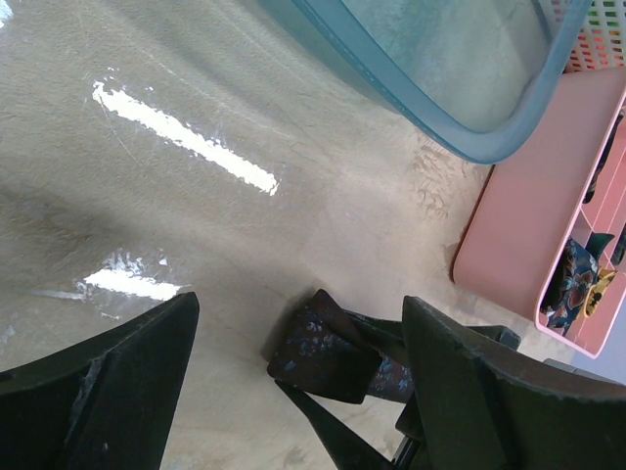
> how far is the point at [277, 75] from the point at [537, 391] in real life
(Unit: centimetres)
18.2
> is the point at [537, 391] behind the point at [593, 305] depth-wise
No.
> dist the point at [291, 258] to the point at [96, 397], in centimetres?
15.8
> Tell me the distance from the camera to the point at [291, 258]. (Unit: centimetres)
23.3
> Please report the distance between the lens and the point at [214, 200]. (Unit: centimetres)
19.2
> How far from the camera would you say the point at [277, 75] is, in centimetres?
19.6
